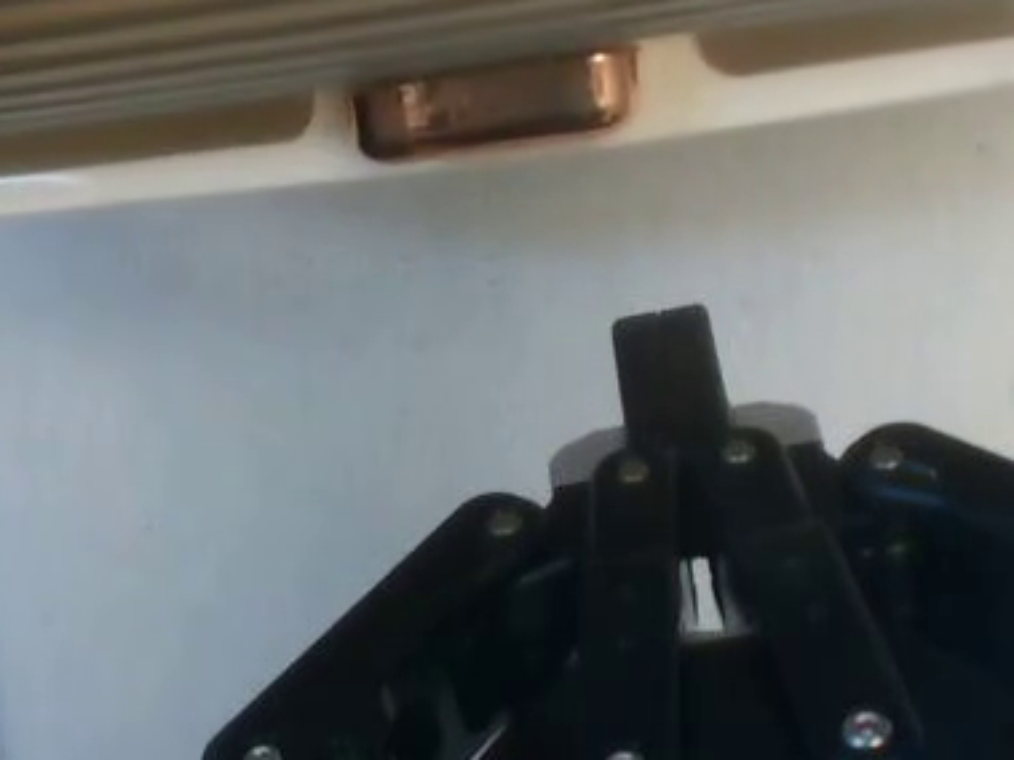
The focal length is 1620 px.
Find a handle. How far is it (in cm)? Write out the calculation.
Pixel: (490, 103)
Edge pixels: (357, 125), (635, 84)
Span in the image = sqrt((635 - 357)**2 + (125 - 84)**2) = 281 px
Physical span ~ 4.2 cm
Depth = focal length * physical span / span in the image = 1620 * 4.2 / 281 = 24.2 cm
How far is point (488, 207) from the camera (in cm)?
40.2
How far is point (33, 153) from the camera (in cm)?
26.5
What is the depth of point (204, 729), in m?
0.482
